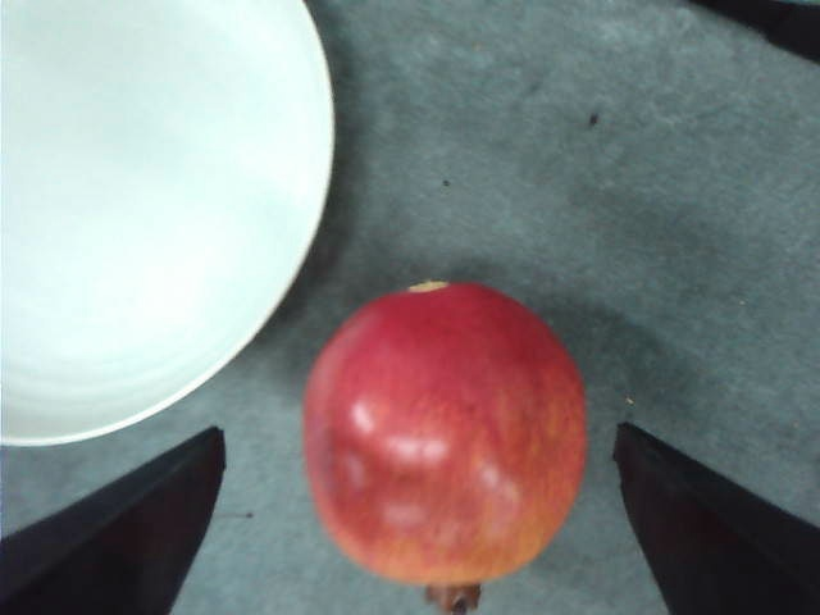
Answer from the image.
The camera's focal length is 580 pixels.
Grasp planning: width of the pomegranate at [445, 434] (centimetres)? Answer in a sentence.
The real width of the pomegranate at [445, 434] is roughly 7.4cm.

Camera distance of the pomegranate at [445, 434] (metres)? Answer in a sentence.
Looking through the camera, the pomegranate at [445, 434] is about 0.126m away.

